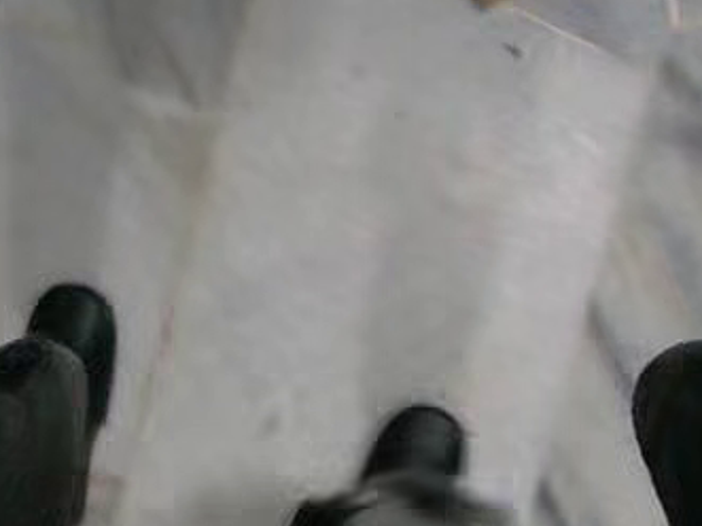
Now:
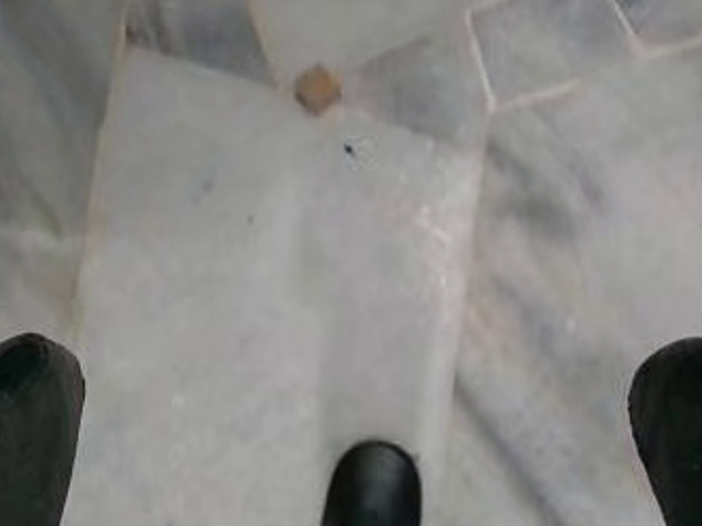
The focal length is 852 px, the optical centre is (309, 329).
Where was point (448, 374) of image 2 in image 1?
[584, 300]
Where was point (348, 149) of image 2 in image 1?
[512, 50]
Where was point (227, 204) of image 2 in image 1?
[376, 94]
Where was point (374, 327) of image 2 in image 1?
[513, 243]
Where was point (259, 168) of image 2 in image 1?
[415, 59]
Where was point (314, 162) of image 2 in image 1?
[474, 59]
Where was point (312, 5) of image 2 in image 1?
out of view
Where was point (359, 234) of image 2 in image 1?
[511, 143]
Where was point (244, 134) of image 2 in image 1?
[403, 20]
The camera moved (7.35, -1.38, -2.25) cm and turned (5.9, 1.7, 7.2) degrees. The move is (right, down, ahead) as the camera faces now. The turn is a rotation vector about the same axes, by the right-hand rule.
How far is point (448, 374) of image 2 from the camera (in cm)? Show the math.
Match in image 1: (584, 300)
Lens distortion: small
Corrected for the turn = (584, 300) rotated by (-5.9, -1.7, -7.2) degrees = (556, 355)
Disparity in x = 556 - 448 = 108 px
Pixels from centre = 556 - 309 = 247 px
Depth = (focal length * move right - pixels from centre * move ahead) / disparity = (852 * 7.35 - 247 * (-2.25)) / 108 = (6262.2 - (-555.75)) / 108 = 6817.95 / 108 = 63.1 cm
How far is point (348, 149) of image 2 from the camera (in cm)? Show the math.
Match in image 1: (512, 50)
Lens distortion: small
Corrected for the turn = (512, 50) rotated by (-5.9, -1.7, -7.2) degrees = (450, 125)
Disparity in x = 450 - 348 = 102 px
Pixels from centre = 450 - 309 = 141 px
Depth = (focal length * move right - pixels from centre * move ahead) / disparity = (852 * 7.35 - 141 * (-2.25)) / 102 = (6262.2 - (-317.25)) / 102 = 6579.45 / 102 = 64.5 cm
